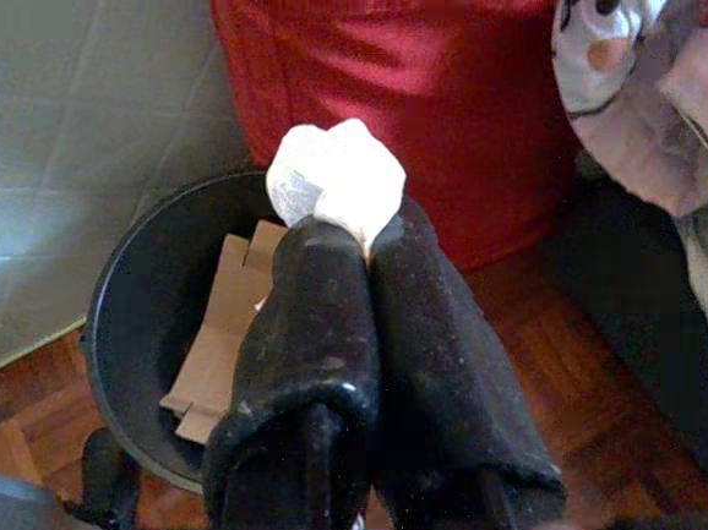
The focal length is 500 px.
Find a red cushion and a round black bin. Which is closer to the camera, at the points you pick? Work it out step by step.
Red cushion: at (409, 91), depth ≈ 36.7 cm
Round black bin: at (120, 348), depth ≈ 45.6 cm
Comparison: 36.7 < 45.6
Closer: red cushion
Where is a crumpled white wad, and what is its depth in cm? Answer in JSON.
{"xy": [336, 179], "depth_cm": 8.1}
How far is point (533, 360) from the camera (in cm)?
68.7
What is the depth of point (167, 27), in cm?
38.7
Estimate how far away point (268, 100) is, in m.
0.369
